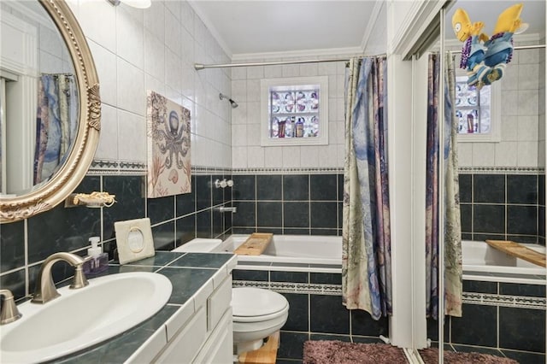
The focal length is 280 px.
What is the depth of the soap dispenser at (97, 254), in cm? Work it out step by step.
Edges: (99, 236), (92, 275)
True size ≈ 15.6 cm
Apparent size = √((99 − 92)² + (275 − 236)²) = 40 px
Depth = focal length × true size ÷ apparent size = 280 × 15.6 ÷ 40 = 109.2 cm
